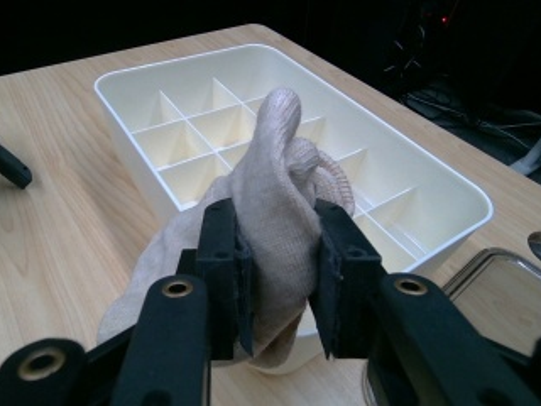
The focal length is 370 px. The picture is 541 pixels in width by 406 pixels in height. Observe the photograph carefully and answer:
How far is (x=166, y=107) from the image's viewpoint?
1.192 feet

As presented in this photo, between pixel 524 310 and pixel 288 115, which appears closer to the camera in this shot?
pixel 288 115

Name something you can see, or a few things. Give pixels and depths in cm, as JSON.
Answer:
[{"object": "bunched beige cloth", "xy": [274, 195], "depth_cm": 8.4}]

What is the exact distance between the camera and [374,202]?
349 millimetres

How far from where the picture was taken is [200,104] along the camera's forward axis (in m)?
0.398

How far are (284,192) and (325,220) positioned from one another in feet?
0.047

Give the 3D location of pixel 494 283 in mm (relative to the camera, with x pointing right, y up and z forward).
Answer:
(182, -66, 315)

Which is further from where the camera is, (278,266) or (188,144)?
(188,144)

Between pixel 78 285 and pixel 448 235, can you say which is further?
pixel 448 235

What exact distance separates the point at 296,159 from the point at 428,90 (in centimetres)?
204.9

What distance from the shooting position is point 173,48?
21.65 inches

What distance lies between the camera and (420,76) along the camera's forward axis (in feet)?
5.988

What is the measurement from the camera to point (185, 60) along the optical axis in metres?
0.360

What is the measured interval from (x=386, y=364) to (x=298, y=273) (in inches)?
1.05

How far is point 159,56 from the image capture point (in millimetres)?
525

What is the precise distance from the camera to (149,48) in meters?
0.541

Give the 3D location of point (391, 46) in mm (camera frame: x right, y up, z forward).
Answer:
(506, 660, 1589)

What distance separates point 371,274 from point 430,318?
15mm
